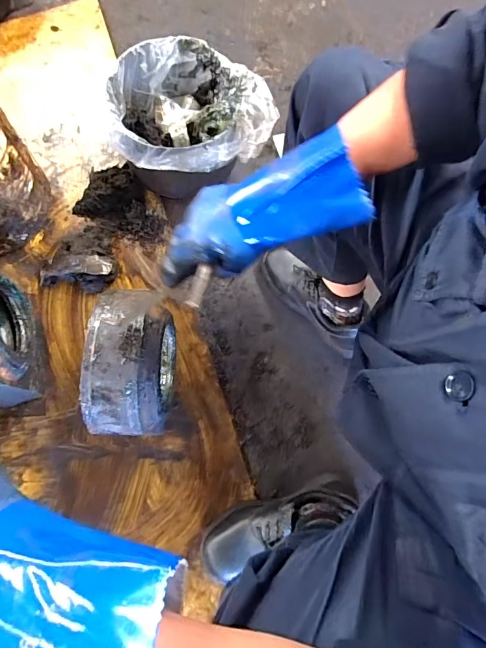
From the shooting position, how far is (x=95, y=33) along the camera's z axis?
39.66 inches

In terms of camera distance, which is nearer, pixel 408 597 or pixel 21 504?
pixel 21 504

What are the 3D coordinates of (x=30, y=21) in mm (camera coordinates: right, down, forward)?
(-604, -863, 999)

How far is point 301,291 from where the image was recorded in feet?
2.448

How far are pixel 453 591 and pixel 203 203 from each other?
14.47 inches

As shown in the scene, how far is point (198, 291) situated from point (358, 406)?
0.200 metres

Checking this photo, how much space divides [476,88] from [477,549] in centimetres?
31.5

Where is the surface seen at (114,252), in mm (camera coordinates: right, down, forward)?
(-279, -157, 831)

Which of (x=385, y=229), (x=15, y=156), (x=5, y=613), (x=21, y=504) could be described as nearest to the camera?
(x=5, y=613)

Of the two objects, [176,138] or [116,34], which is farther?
[116,34]

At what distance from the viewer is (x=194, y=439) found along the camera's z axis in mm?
746

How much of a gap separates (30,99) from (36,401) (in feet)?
2.583

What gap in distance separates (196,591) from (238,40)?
1243 millimetres

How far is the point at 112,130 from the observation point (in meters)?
0.719

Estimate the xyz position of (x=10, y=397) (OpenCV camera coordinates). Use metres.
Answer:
(-0.408, 0.127, 0.688)

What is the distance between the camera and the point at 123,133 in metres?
0.710

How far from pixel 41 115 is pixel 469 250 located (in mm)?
1089

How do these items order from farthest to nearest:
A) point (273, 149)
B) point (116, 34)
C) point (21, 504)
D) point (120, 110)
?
1. point (116, 34)
2. point (273, 149)
3. point (120, 110)
4. point (21, 504)

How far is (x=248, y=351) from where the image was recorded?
31.28 inches

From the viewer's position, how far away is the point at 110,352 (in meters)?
0.551

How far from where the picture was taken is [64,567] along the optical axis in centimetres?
21.1

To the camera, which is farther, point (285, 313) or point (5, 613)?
point (285, 313)

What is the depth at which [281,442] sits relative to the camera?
0.758m
